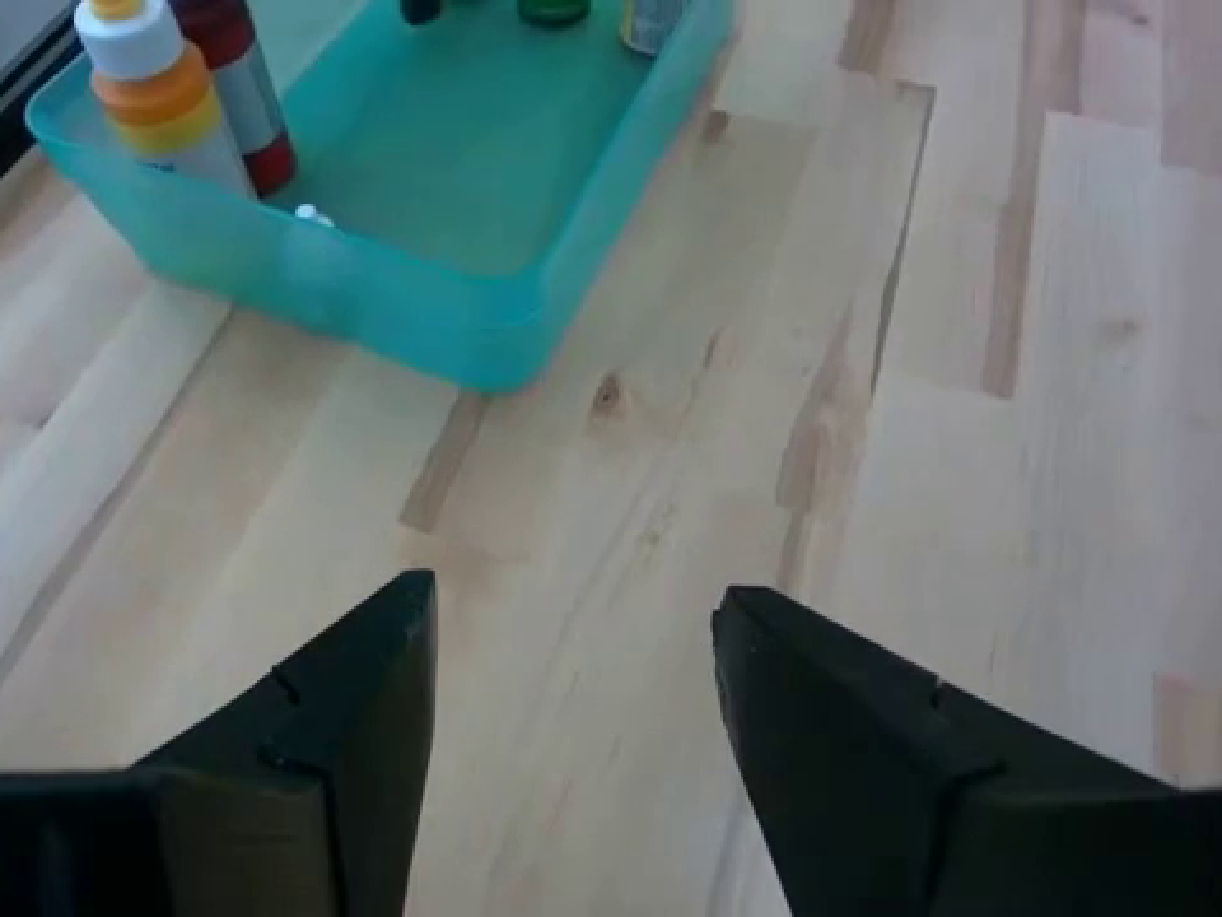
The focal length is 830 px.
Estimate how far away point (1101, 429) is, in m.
0.264
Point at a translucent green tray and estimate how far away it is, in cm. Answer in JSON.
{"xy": [482, 126], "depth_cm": 34.9}
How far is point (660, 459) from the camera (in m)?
0.266
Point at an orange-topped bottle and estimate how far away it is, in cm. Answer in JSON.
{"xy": [154, 80], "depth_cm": 24.7}
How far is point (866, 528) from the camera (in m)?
0.251
